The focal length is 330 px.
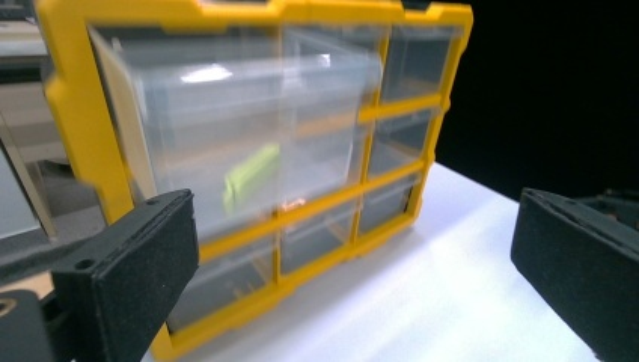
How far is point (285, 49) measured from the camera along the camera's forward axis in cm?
23.9

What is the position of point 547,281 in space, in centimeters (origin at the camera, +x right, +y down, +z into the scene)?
(5.7, 2.5, 8.1)

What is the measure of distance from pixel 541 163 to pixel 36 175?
2033mm

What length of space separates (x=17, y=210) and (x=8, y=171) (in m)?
0.185

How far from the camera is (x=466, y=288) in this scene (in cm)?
42.4

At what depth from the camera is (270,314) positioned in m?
0.371

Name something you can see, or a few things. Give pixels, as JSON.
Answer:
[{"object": "pulled-out drawer", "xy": [226, 113]}]

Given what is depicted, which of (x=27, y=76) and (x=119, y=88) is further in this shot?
(x=27, y=76)

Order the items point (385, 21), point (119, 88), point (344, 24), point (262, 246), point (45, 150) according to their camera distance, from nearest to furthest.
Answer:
point (119, 88) → point (344, 24) → point (385, 21) → point (262, 246) → point (45, 150)

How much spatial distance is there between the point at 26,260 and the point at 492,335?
1701mm

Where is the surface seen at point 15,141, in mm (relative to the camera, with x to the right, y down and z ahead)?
(-1032, -137, 1103)

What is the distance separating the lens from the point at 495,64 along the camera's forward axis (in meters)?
1.017

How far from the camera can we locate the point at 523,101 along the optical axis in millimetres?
985

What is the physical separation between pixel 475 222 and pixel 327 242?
0.936 feet

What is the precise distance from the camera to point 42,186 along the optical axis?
1560mm

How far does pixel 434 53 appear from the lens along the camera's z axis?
0.370 metres

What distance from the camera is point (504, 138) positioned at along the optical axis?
3.458 feet

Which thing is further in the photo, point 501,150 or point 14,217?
point 14,217
